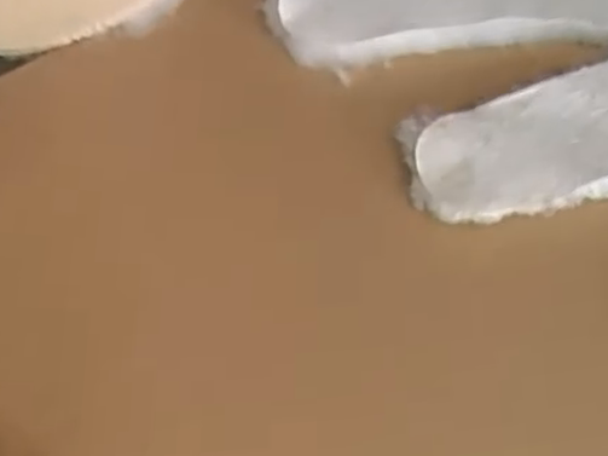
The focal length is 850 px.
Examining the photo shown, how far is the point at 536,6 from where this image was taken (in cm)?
45.5

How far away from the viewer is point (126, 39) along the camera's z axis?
0.49m

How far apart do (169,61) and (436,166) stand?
16.8cm

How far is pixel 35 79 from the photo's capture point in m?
0.48

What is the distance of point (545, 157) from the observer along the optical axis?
0.40m

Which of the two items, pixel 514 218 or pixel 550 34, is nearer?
pixel 514 218

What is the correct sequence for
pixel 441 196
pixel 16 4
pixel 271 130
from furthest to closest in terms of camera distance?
pixel 16 4
pixel 271 130
pixel 441 196

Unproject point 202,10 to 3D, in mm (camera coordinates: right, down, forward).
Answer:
(-59, -126, 497)

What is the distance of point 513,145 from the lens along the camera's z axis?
410 mm

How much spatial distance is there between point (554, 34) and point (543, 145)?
3.24 inches

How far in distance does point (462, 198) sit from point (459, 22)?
11.9 centimetres

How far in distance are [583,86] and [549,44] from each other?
1.53 inches

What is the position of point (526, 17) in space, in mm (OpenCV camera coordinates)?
(121, -115, 455)

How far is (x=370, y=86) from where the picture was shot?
0.45m

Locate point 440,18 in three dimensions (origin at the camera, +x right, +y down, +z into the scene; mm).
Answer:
(74, -114, 457)

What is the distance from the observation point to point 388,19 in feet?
1.50

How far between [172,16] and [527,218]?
23.8 centimetres

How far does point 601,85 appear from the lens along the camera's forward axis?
423 millimetres

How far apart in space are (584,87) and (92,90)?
0.26 metres

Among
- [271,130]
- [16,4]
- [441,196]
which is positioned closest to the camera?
[441,196]

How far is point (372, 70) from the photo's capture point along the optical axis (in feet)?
1.49

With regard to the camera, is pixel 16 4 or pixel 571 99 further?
pixel 16 4

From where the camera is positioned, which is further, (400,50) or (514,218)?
(400,50)
